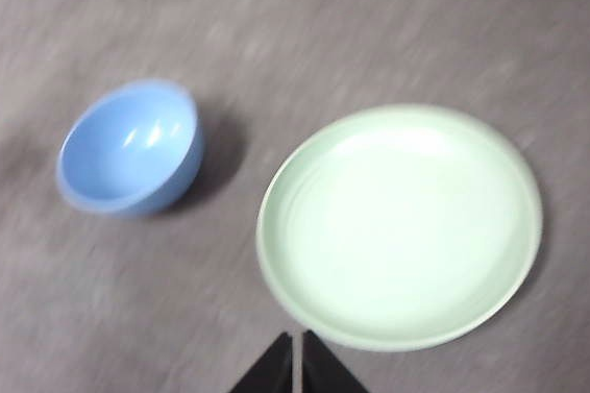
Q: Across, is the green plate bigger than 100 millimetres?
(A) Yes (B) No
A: A
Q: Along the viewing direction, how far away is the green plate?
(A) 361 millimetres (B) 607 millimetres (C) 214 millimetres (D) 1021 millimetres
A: A
